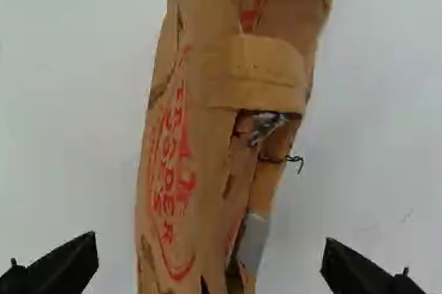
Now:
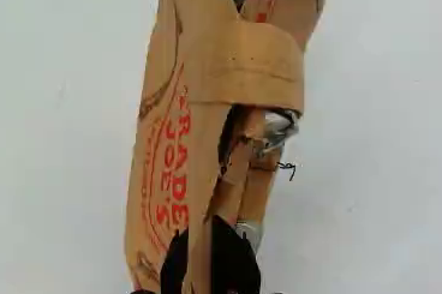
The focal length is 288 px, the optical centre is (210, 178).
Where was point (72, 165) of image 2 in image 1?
[16, 163]
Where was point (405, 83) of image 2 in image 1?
out of view
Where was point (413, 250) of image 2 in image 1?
out of view
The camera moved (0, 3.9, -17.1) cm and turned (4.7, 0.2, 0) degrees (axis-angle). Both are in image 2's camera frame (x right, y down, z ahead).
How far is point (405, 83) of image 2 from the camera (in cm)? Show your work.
In image 1: out of view, so can't triangulate
Depth ≈ 54.2 cm
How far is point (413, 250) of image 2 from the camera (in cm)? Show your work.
In image 1: out of view, so can't triangulate
Depth ≈ 60.1 cm
